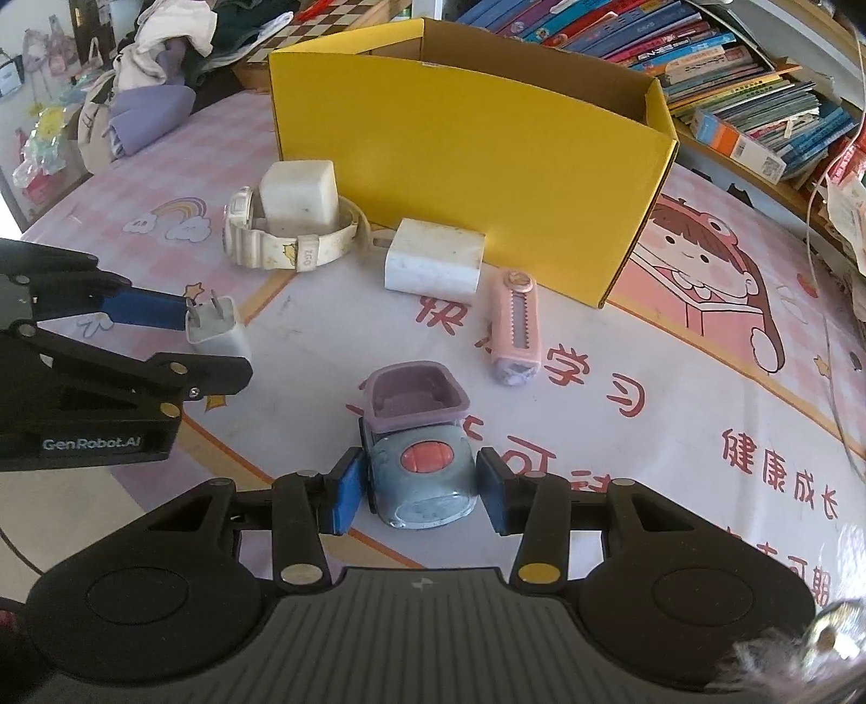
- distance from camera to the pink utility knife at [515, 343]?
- Roughly 19 cm.
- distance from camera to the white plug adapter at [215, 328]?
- Roughly 17 cm.
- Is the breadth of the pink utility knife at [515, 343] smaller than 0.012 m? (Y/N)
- N.
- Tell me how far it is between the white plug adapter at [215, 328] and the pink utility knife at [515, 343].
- Roughly 14 cm.
